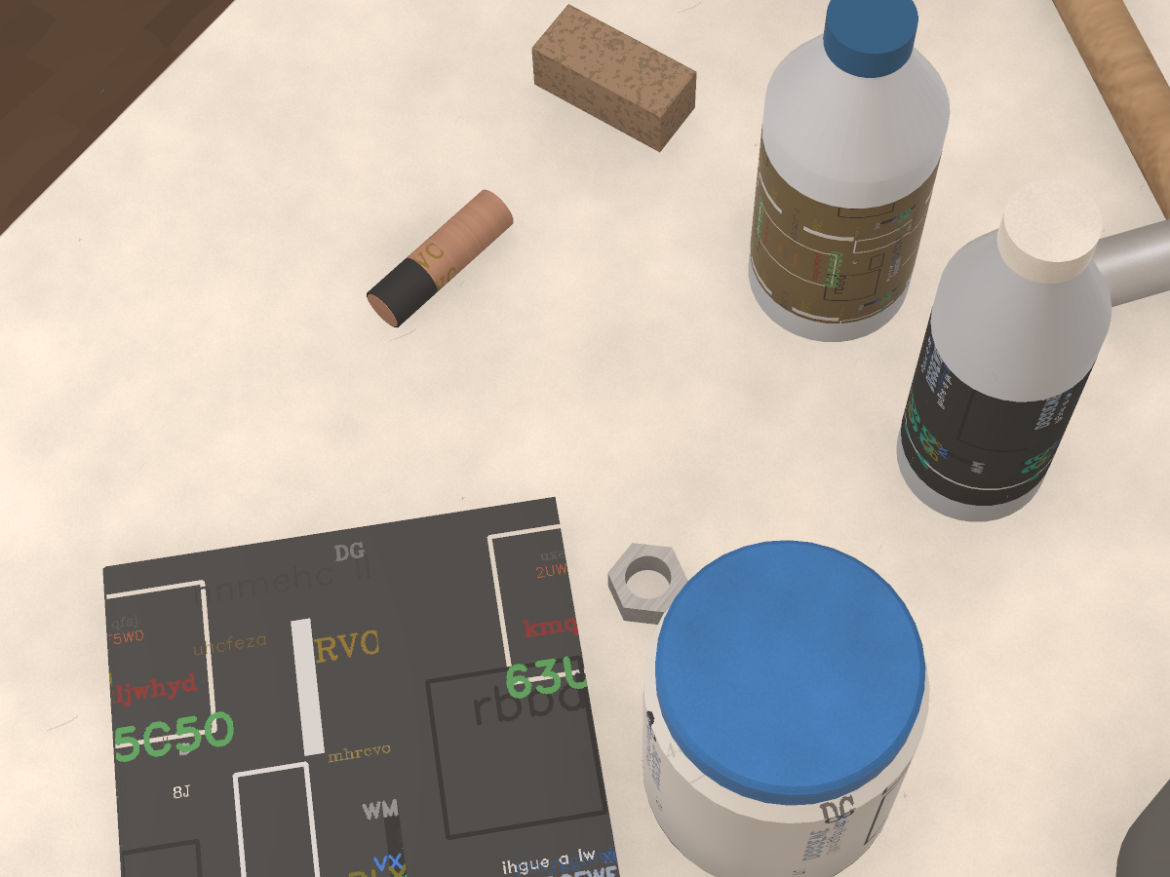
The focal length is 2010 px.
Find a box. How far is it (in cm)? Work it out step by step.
Position in the image: (614, 77)
Opposite edges: (541, 37), (686, 116)
Apparent span = √((686 - 541)² + (116 - 37)²) = 165 px
Actual span ≈ 6.8 cm
Distance = focal length × actual span / apparent span = 2010 × 6.8 / 165 = 82.8 cm
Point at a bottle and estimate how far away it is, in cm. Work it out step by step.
Position in the image: (846, 172)
Opposite edges: (758, 160), (935, 177)
Apparent span = √((935 - 758)² + (177 - 160)²) = 178 px
Actual span ≈ 6.3 cm
Distance = focal length × actual span / apparent span = 2010 × 6.3 / 178 = 71.1 cm
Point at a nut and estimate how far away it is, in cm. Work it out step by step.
Position in the image: (641, 562)
Opposite edges: (621, 615), (668, 547)
Apparent span = √((668 - 621)² + (615 - 547)²) = 83 px
Actual span ≈ 3.1 cm
Distance = focal length × actual span / apparent span = 2010 × 3.1 / 83 = 75.1 cm
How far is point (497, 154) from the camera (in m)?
0.832
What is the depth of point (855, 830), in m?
0.643
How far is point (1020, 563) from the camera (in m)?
0.747
